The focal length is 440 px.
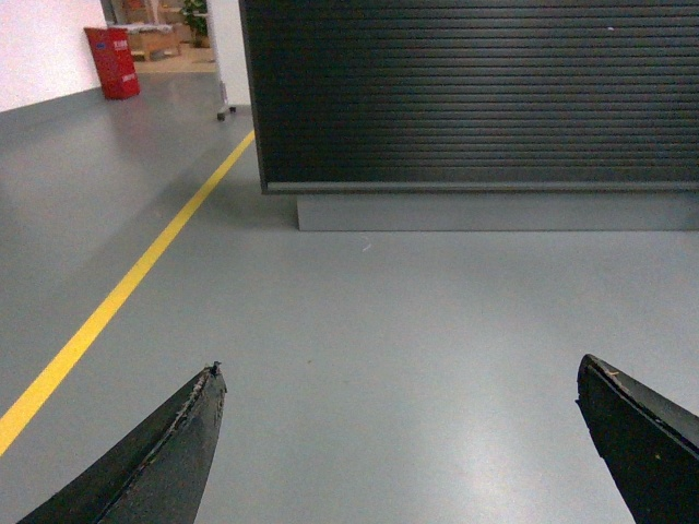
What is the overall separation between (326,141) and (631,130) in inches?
34.02

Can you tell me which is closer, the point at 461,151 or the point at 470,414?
the point at 470,414

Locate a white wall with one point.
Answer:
(44, 56)

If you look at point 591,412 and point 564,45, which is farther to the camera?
point 564,45

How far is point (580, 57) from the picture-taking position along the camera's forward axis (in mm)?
1139

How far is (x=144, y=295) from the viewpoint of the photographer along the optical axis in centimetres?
112.2

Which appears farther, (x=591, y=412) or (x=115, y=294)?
(x=115, y=294)

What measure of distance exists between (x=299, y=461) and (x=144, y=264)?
813mm

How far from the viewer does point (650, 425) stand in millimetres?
77

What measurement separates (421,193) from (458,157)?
151 mm

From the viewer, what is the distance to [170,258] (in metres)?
1.292

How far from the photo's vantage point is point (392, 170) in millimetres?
1294

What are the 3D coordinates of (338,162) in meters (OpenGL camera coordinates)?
(-0.066, 0.316, -1.283)

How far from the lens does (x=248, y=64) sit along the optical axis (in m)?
1.163

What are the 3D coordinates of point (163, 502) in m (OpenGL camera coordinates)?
(-0.034, -0.040, -0.075)

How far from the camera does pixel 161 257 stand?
129.2cm

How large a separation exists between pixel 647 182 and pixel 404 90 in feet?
2.558

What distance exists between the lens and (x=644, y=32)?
1.111m
